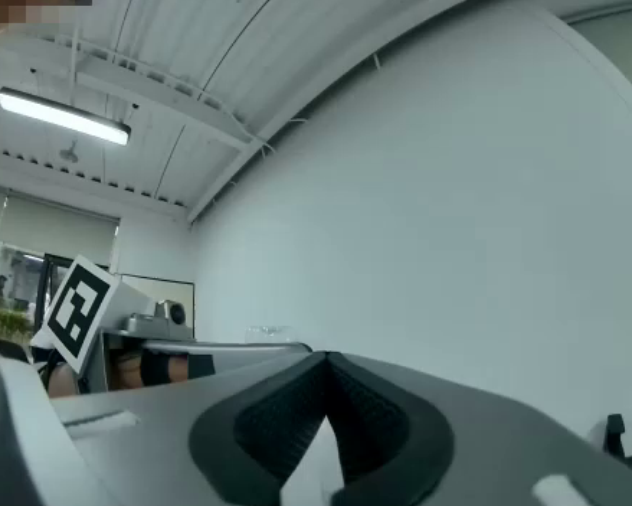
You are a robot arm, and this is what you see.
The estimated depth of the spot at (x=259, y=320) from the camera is 156.9cm.
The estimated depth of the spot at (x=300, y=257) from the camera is 133.8cm.
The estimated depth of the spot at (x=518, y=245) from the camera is 51.9cm.
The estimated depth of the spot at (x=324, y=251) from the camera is 118.4cm.
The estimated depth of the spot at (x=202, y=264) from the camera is 309.5cm.
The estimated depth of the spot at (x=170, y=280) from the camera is 308.0cm.
